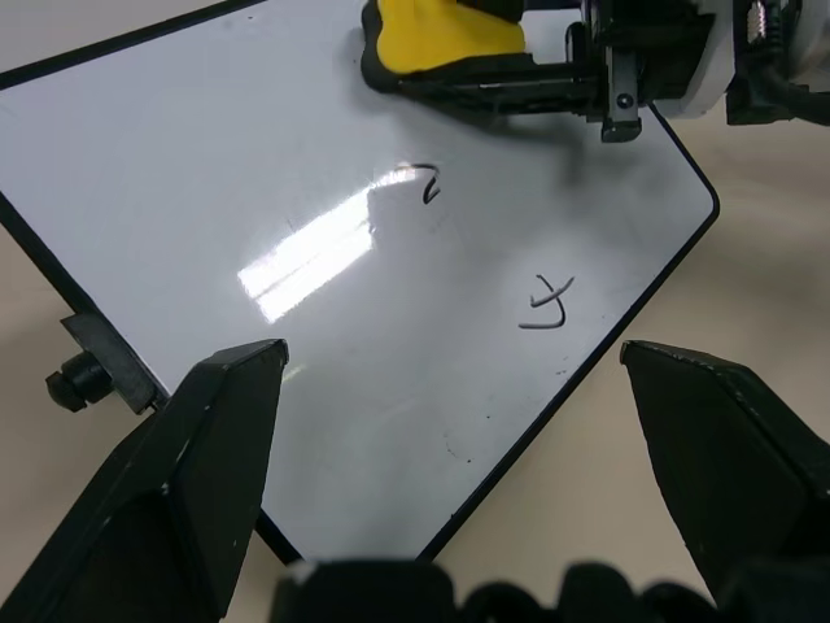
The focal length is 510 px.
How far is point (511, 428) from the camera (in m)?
0.192
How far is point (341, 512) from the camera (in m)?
0.161
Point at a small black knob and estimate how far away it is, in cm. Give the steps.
Location: (82, 382)
Edge pixels: (64, 365), (93, 403)
Span in the image = √((93 − 64)² + (403 − 365)²) = 48 px
Actual span ≈ 1.3 cm
Depth = focal length × actual span ÷ span in the image = 510 × 1.3 ÷ 48 = 13.8 cm
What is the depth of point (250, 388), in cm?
8.4
